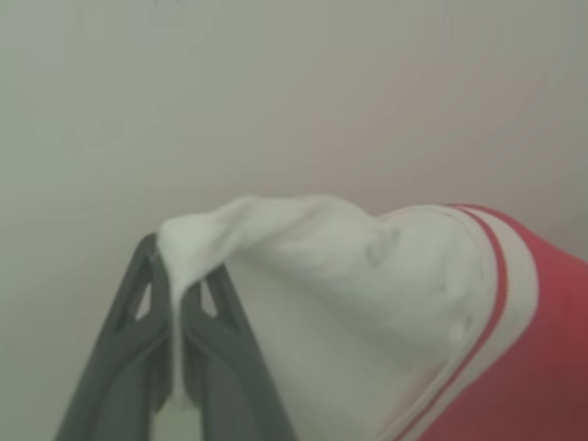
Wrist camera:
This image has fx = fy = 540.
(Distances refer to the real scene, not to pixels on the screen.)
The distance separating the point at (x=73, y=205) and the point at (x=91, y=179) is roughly 1.7 cm.
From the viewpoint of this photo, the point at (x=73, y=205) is 26.1 cm away.
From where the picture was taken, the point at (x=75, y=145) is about 25.0 cm away.
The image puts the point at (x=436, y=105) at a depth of 31.8 cm.
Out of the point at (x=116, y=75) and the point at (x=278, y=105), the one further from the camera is the point at (x=278, y=105).
